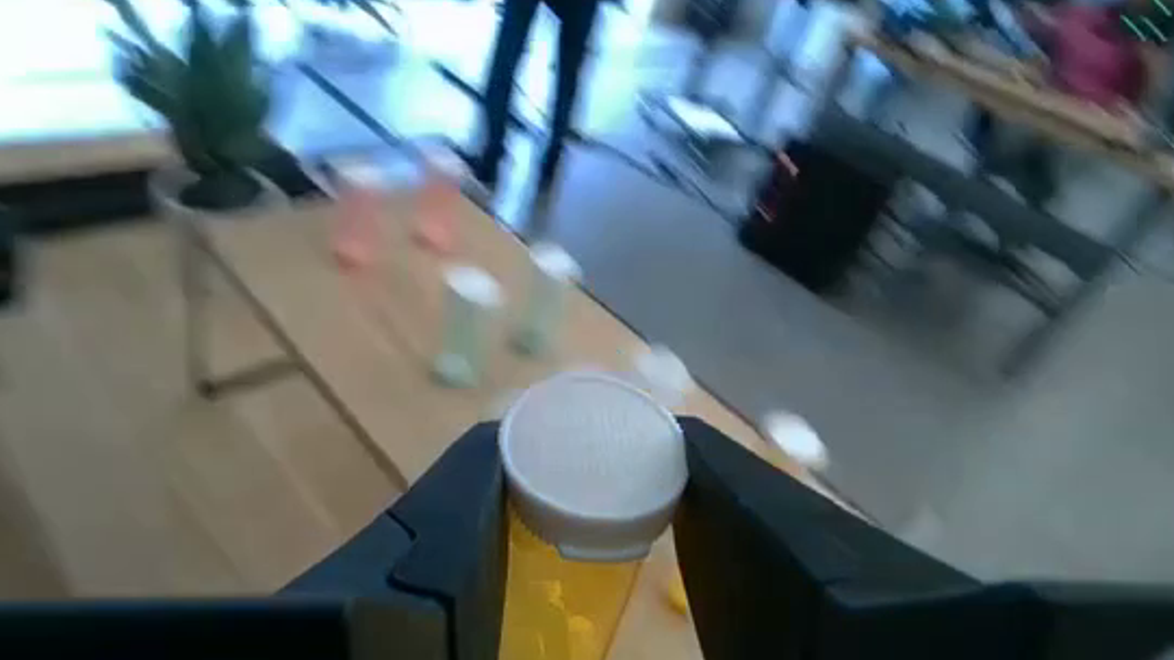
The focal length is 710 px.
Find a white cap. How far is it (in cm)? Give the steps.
Position in the image: (591, 443)
Edges: (514, 407), (669, 523)
Span in pixels = sqrt((669 - 514)^2 + (523 - 407)^2) = 194 px
True span ≈ 2.7 cm
Depth = focal length * true span / span in pixels = 710 * 2.7 / 194 = 9.9 cm
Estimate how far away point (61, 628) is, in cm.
3.5
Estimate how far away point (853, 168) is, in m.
2.553
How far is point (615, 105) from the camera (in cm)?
384.8
